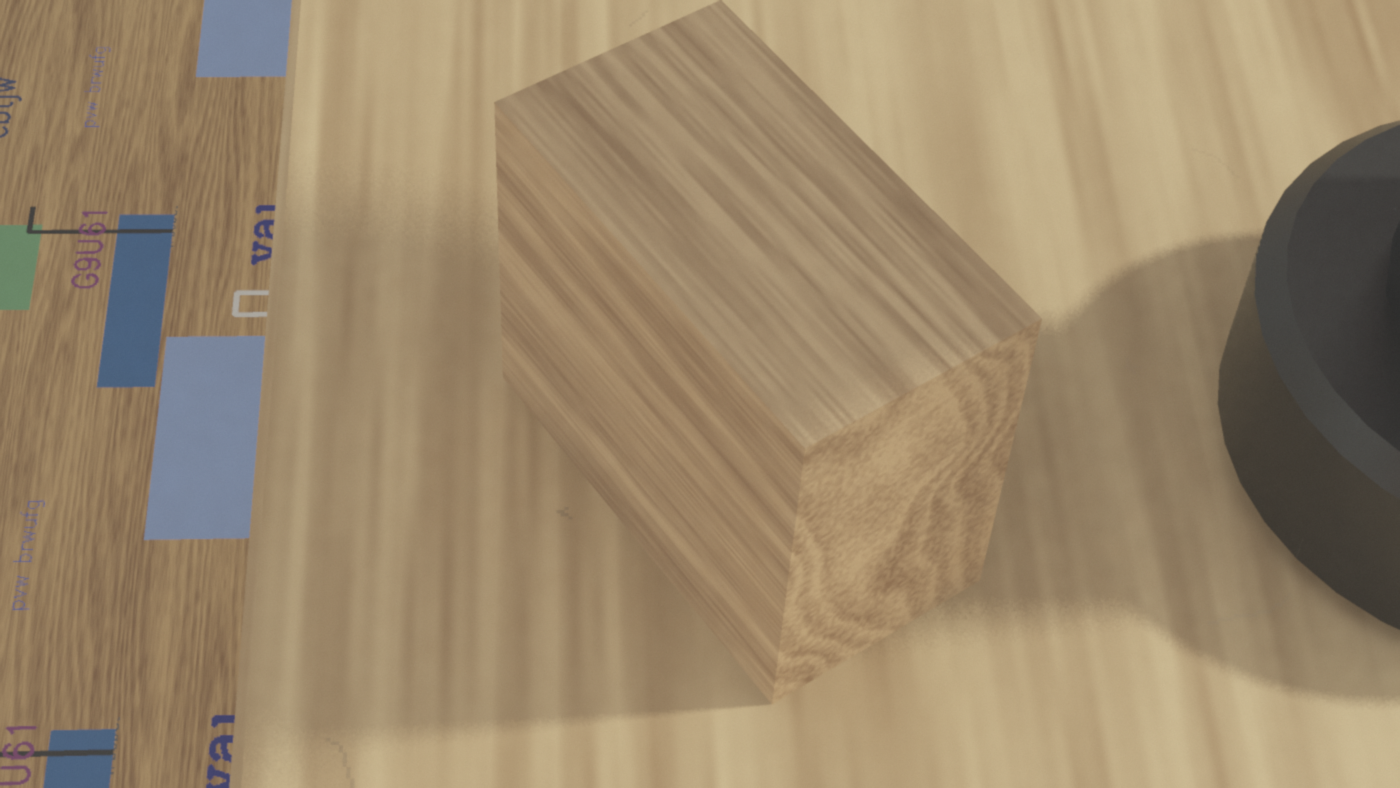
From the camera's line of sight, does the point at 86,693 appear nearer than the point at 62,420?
Yes

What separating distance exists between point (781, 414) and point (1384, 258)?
0.114 m

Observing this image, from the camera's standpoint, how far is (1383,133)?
0.391 metres

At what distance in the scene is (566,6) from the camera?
0.452 m

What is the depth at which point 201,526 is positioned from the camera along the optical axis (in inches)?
43.83

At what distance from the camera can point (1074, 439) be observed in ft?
1.291

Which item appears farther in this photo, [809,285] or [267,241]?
[267,241]

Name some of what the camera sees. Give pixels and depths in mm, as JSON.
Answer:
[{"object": "block", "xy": [755, 342], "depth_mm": 321}]

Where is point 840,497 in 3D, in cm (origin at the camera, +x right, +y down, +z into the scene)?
(1.9, 1.4, 32.7)

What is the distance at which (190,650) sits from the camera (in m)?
1.072

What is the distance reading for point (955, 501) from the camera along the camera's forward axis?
0.350 meters

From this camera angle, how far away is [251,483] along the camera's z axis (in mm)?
1129

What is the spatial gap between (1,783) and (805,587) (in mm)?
767

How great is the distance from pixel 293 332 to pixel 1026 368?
0.428 feet

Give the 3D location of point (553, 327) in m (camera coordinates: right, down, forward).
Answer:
(-0.022, -0.010, 0.367)

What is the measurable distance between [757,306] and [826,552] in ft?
0.120

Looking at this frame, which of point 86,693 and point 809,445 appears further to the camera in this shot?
point 86,693

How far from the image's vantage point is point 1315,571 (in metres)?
0.374
